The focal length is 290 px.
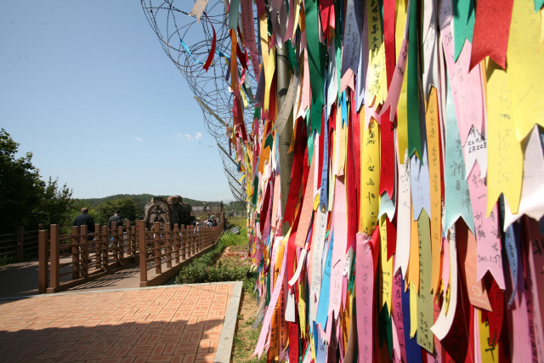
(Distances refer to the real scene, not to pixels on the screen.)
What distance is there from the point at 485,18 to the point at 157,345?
12.9 feet

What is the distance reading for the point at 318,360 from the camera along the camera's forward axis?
851mm

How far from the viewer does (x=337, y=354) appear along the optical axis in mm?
847

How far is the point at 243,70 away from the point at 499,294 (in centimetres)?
248

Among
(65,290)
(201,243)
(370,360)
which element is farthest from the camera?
(201,243)

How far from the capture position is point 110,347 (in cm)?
329

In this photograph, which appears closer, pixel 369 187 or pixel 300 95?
pixel 369 187

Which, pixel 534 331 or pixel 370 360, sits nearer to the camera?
pixel 534 331

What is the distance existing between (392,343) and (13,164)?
16746 millimetres

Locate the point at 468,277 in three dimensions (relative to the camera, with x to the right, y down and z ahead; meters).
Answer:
(0.28, 0.14, 0.42)

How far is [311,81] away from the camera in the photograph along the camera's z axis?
851 mm

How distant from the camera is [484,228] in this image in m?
0.39

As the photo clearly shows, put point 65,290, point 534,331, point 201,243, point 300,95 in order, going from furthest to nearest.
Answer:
1. point 201,243
2. point 65,290
3. point 300,95
4. point 534,331

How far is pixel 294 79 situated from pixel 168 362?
10.1 ft

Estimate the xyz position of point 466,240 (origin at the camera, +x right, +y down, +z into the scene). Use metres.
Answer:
(0.29, 0.09, 0.43)

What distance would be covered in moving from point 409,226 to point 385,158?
0.15 meters

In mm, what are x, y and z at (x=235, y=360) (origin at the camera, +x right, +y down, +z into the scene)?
(-380, 1884, 3029)

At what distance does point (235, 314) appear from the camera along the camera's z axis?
4.11m

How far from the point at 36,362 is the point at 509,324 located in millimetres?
4164

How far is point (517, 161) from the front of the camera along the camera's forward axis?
0.33m

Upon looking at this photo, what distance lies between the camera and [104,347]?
3.29 metres

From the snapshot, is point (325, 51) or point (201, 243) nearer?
point (325, 51)

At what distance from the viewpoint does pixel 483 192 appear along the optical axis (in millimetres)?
391
